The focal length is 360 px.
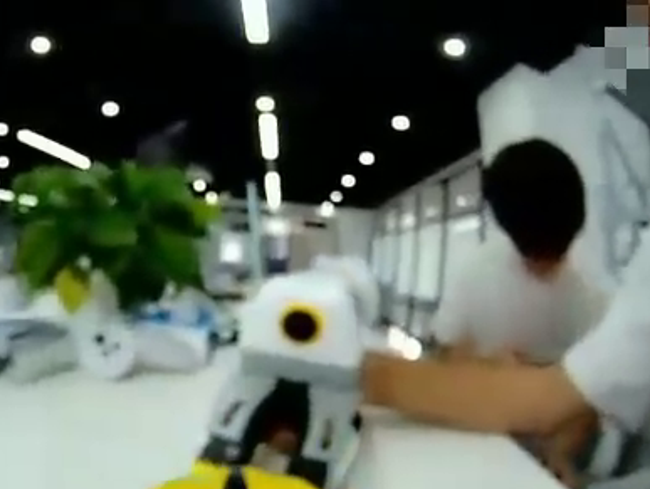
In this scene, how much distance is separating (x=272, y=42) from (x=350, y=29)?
2.308 feet

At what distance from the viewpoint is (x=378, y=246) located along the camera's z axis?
257.67 inches

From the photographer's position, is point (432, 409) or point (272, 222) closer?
point (432, 409)

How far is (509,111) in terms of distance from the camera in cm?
251.1

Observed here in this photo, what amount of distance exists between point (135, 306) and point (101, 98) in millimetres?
4202

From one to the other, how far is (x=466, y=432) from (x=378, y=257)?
246.27 inches

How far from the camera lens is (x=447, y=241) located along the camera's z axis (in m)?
4.962

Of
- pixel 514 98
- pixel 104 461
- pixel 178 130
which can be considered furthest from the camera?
pixel 514 98

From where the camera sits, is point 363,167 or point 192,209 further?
point 363,167

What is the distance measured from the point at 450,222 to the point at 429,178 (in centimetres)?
120.4

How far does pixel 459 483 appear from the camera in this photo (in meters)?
0.205

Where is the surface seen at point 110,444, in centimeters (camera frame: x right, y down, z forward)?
(-14.6, 13.8, 18.7)

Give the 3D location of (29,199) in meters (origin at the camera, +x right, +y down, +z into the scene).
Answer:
(-0.349, -0.073, 0.323)

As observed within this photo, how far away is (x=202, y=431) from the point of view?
241 mm

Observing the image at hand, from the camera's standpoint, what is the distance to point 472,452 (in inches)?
9.96

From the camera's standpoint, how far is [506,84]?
2.517 m

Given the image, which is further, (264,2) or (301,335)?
(264,2)

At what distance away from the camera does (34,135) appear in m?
3.695

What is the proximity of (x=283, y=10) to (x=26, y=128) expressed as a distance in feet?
12.779

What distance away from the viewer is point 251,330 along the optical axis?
21.3 cm

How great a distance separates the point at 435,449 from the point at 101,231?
0.392 m

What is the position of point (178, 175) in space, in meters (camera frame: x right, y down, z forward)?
(-0.193, -0.099, 0.452)

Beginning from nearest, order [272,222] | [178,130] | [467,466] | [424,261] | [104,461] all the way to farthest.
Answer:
[104,461] → [467,466] → [178,130] → [424,261] → [272,222]
